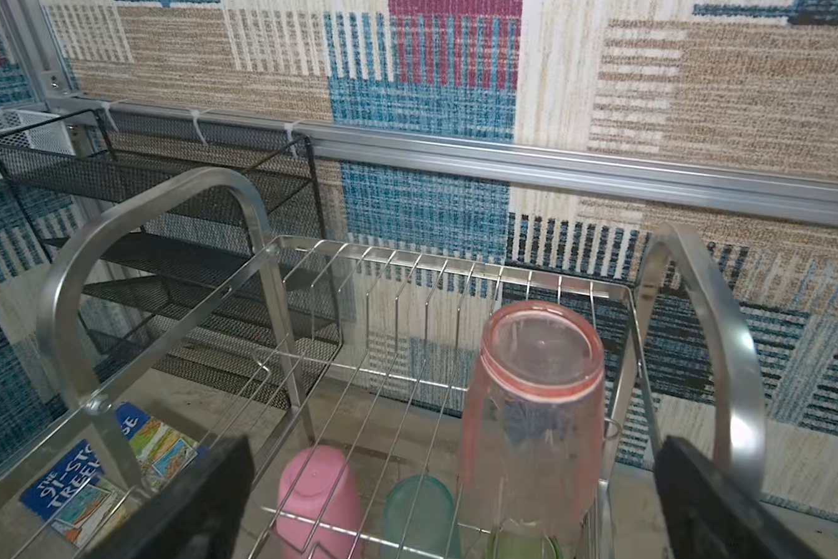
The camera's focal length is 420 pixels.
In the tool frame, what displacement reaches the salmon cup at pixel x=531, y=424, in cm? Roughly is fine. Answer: Go 4 cm to the right, 8 cm down and 8 cm forward.
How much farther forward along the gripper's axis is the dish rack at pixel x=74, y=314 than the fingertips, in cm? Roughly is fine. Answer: That'd be 12 cm.
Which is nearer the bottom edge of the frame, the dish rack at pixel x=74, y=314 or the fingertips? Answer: The fingertips are nearer the bottom of the frame than the dish rack at pixel x=74, y=314.
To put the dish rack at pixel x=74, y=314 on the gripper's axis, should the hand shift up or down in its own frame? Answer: For pointing at the dish rack at pixel x=74, y=314, the required vertical shift in the end effector's frame is down.
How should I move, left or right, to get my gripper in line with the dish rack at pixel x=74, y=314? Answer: That's left.
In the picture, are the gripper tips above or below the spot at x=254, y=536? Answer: The gripper tips appear above the spot at x=254, y=536 in the picture.
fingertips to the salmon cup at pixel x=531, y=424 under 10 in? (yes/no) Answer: Yes
